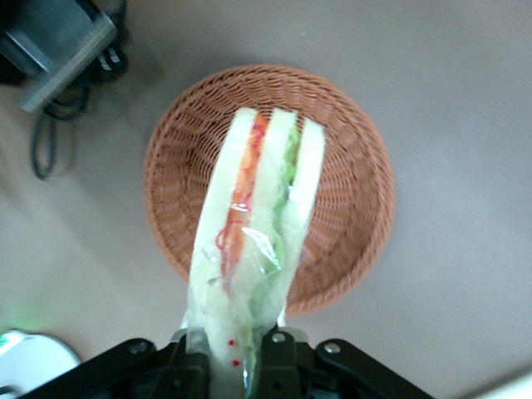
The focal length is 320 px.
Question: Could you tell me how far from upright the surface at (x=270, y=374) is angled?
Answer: approximately 8°

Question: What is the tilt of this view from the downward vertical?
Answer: approximately 18°

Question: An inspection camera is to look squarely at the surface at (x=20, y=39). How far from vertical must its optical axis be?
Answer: approximately 14°

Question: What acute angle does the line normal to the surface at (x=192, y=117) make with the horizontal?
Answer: approximately 28°

